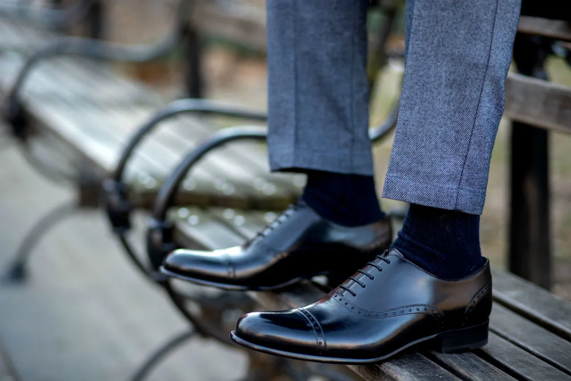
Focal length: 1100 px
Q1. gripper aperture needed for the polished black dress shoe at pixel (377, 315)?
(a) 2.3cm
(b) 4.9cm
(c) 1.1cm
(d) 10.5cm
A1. d

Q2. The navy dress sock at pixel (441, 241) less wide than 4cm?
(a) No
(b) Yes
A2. a

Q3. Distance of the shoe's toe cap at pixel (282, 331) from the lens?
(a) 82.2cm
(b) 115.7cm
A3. b

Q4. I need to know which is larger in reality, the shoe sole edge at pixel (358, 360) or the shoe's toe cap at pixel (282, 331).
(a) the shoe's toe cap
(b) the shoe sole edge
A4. b

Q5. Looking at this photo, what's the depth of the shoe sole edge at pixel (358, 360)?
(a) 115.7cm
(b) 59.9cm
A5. a

